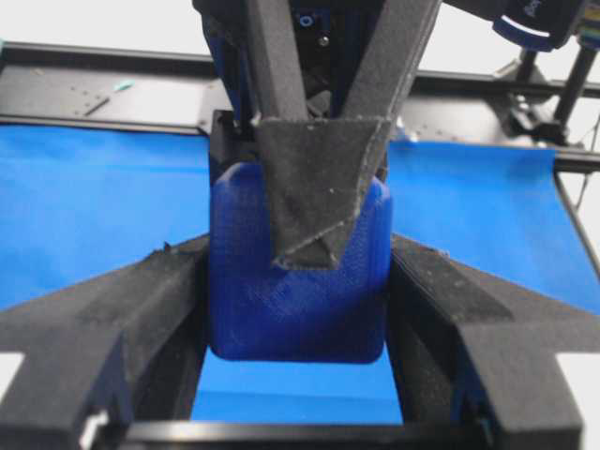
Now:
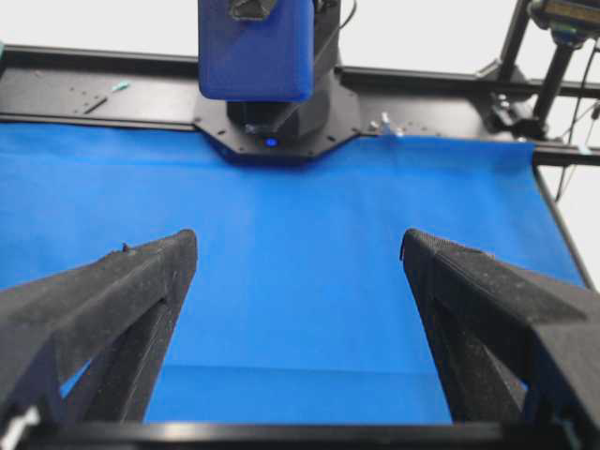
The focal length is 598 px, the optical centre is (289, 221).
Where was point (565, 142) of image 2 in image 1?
[588, 148]
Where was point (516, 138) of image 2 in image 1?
[535, 143]
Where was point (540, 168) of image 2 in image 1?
[561, 175]
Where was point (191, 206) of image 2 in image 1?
[195, 215]
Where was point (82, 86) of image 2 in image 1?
[84, 86]
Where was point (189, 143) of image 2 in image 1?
[194, 148]
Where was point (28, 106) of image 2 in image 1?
[28, 107]
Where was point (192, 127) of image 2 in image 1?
[197, 130]
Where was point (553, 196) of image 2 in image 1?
[574, 204]
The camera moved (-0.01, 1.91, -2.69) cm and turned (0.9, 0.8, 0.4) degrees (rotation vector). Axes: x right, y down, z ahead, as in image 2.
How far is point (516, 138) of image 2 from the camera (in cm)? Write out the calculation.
Match in image 1: (535, 143)
Lens distortion: small
Corrected for the turn = (535, 143) rotated by (-0.9, -0.8, -0.4) degrees = (524, 151)
Disparity in y = 151 - 138 = 13 px
Pixels from centre = 151 - 221 = -70 px
Depth = (focal length * move down - pixels from centre * move ahead) / disparity = (598 * 1.91 - (-70) * (-2.69)) / 13 = (1142.18 - 188.3) / 13 = 953.88 / 13 = 73.4 cm
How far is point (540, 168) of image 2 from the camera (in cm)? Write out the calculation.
Match in image 1: (561, 175)
Lens distortion: small
Corrected for the turn = (561, 175) rotated by (-0.9, -0.8, -0.4) degrees = (550, 183)
Disparity in y = 183 - 168 = 15 px
Pixels from centre = 183 - 221 = -38 px
Depth = (focal length * move down - pixels from centre * move ahead) / disparity = (598 * 1.91 - (-38) * (-2.69)) / 15 = (1142.18 - 102.22) / 15 = 1039.96 / 15 = 69.3 cm
